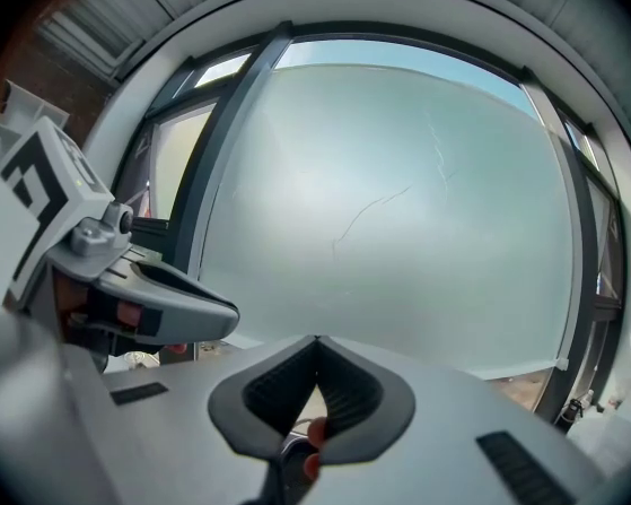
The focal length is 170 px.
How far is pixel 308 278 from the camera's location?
0.477m

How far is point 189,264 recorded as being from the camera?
514mm

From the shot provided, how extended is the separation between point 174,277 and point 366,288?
417mm

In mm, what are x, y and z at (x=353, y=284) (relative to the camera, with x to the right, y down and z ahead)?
(104, 86, 451)

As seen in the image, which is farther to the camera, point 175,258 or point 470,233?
point 175,258

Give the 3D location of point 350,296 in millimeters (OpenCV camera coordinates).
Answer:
(95, 120, 449)

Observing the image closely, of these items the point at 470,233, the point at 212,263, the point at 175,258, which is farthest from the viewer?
the point at 212,263

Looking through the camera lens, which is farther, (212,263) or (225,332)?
(212,263)

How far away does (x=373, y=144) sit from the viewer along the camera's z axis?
1.589 feet

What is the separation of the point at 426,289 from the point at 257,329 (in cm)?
51.0

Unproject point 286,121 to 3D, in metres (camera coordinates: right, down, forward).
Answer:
(-0.115, -0.501, 0.558)

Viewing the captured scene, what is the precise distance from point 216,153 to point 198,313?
65.3 centimetres

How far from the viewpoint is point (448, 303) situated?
0.393 m

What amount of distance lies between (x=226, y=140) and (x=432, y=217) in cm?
76.5

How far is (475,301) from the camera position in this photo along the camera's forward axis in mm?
376

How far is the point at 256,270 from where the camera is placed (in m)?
0.512

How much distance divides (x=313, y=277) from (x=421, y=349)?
377 millimetres

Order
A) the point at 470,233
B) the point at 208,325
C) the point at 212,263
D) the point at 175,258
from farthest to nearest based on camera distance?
the point at 212,263
the point at 175,258
the point at 470,233
the point at 208,325

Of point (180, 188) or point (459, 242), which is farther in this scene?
point (180, 188)

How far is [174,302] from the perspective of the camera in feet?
0.267

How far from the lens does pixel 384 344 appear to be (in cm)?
41.7

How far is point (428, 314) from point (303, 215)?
460 millimetres

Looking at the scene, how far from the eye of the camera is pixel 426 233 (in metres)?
0.426
